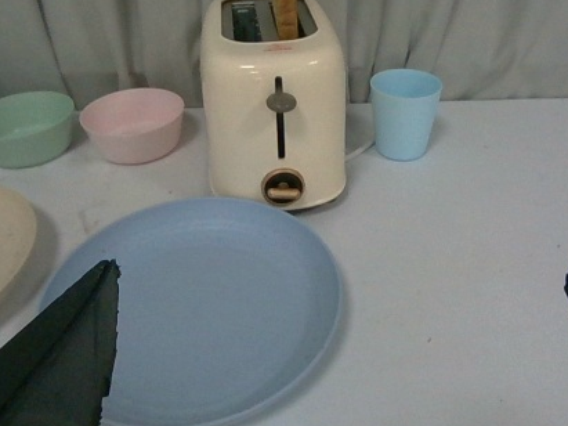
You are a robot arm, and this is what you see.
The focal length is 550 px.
- Toward the blue plate @ <231, 285>, does the toaster @ <274, 94> need to move up or down in the image?
= down
- If the camera-carrying gripper advances 180 millimetres, do the fingertips travel past the point even with the blue plate @ <231, 285>? Answer yes or no.
= No.
- Tell me: which way should the gripper move sideways to avoid the toaster @ <274, 94>, left or right?
= right
- Determine whether the blue plate @ <231, 285> must be displaced right or left in the image frame to align with the gripper.
= right
